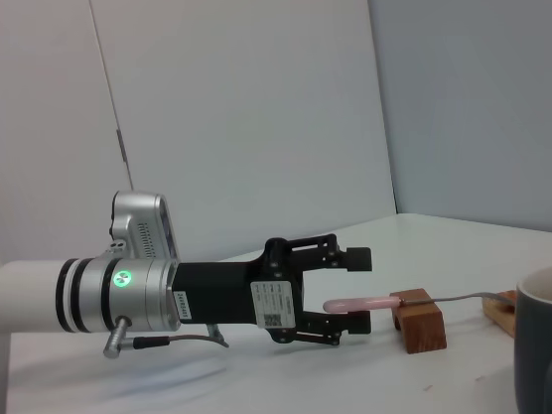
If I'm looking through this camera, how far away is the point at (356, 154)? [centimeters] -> 93.2 centimeters
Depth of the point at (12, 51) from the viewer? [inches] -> 30.2 inches
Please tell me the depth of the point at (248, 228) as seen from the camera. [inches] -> 34.8 inches
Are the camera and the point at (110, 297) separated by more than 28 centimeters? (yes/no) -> yes
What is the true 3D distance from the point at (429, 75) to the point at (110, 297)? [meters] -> 0.570 meters
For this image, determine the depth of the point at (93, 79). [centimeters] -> 79.9 centimeters
